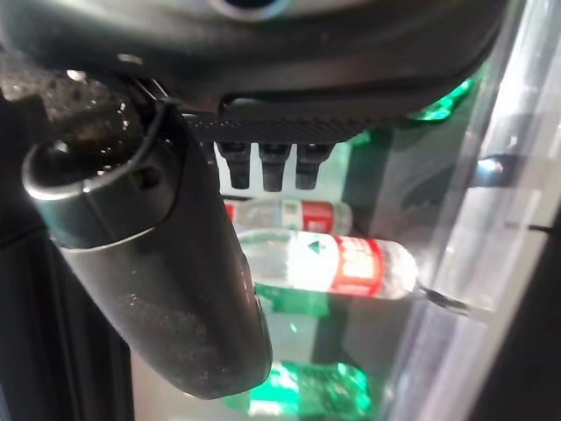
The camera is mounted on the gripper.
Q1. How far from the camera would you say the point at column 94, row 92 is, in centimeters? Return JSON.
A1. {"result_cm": 4.1}

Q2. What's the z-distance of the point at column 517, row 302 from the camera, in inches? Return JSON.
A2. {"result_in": 11.3}

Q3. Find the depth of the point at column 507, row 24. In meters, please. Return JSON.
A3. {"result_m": 0.268}

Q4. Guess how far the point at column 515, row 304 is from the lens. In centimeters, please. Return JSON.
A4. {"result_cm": 29.0}

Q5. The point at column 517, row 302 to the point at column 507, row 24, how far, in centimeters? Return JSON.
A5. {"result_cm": 29.6}

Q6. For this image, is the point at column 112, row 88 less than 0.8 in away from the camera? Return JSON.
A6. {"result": false}

